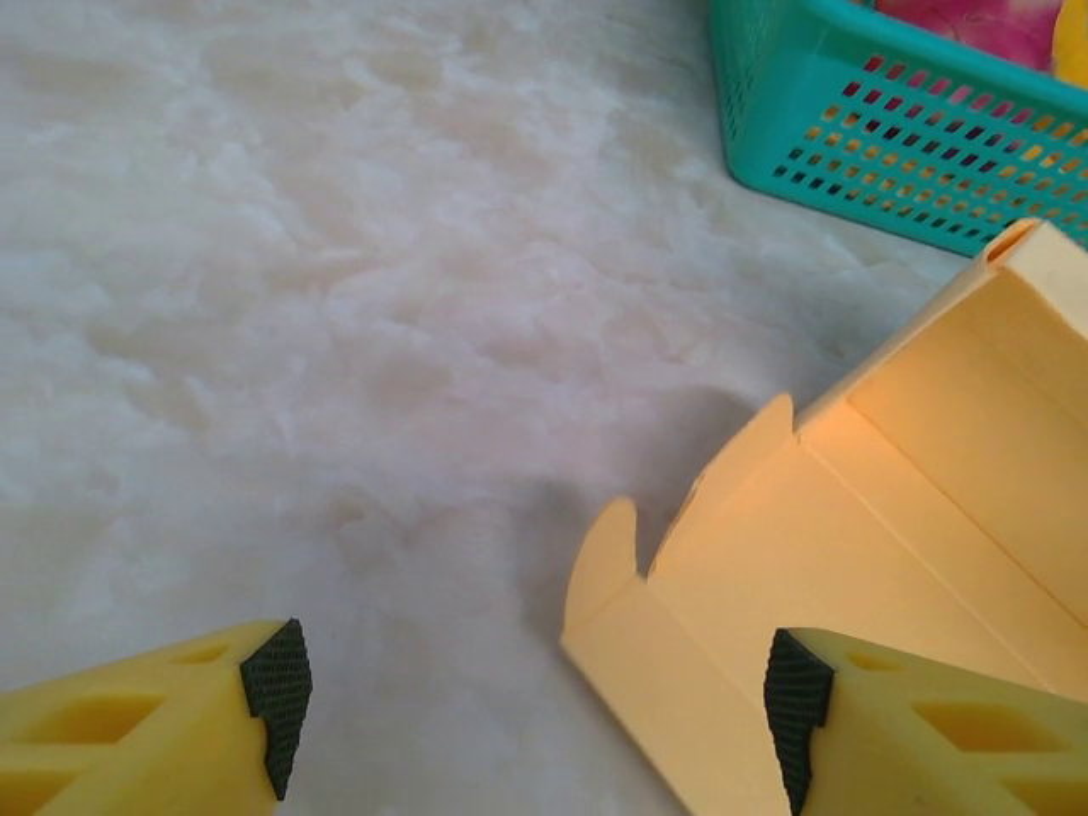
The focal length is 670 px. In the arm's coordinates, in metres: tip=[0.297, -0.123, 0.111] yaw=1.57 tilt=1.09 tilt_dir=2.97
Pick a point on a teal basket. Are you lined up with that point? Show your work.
Teal basket: pixel (859, 118)
Where the gripper would land if lowered straight down: (418, 755)
Gap right in the picture ≈ 0.162 m
Gap up in the picture ≈ 0.259 m
Picture right, in the arm's axes = (cos(yaw), sin(yaw)) = (cos(1.57), sin(1.57)) = (0.001, 1.000)
Picture up, in the arm's axes = (-sin(yaw), cos(yaw)) = (-1.000, 0.001)
Move = gap right · picture right + gap up · picture up = 0.162 · (0.001, 1.000) + 0.259 · (-1.000, 0.001) = (-0.259, 0.162) m
Goal = tip + move = (0.297, -0.123) + (-0.259, 0.162) = (0.038, 0.039) m
Distance to move = √((-0.259)² + 0.162²) = 0.305 m
Lined up (within 0.02 m)? 0.305 ≥ 0.02, so no
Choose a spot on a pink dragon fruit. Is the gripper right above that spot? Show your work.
Pink dragon fruit: pixel (1010, 29)
Where the gripper would land if lowered straight down: (418, 755)
Gap right in the picture ≈ 0.238 m
Gap up in the picture ≈ 0.315 m
Picture right, in the arm's axes = (cos(yaw), sin(yaw)) = (cos(1.57), sin(1.57)) = (0.001, 1.000)
Picture up, in the arm's axes = (-sin(yaw), cos(yaw)) = (-1.000, 0.001)
Move = gap right · picture right + gap up · picture up = 0.238 · (0.001, 1.000) + 0.315 · (-1.000, 0.001) = (-0.315, 0.238) m
Goal = tip + move = (0.297, -0.123) + (-0.315, 0.238) = (-0.018, 0.115) m
Distance to move = √((-0.315)² + 0.238²) = 0.395 m
Lined up (within 0.02 m)? 0.395 ≥ 0.02, so no
